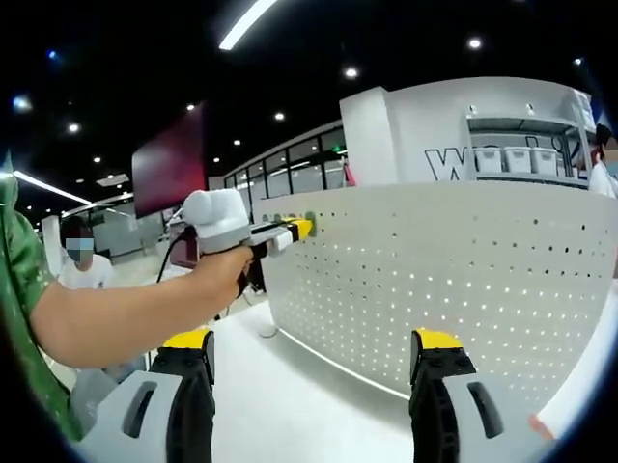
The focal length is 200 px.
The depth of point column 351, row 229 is 291 mm.
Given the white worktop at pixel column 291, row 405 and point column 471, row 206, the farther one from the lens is the white worktop at pixel column 291, row 405.
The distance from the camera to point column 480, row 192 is 154 mm.
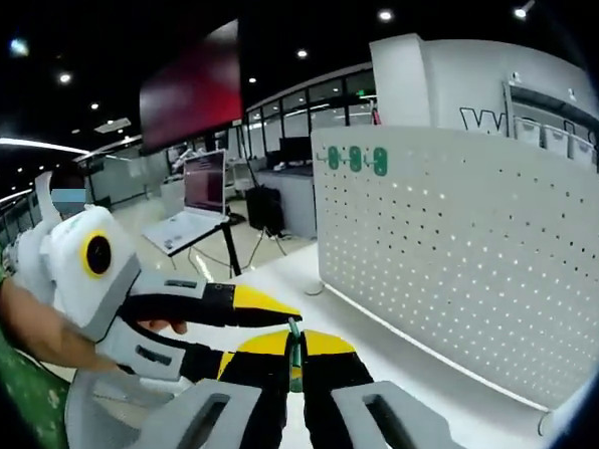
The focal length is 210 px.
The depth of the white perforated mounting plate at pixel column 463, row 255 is 223 mm.
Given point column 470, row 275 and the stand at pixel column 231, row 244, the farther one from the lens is the stand at pixel column 231, row 244.
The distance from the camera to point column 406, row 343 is 326 mm.
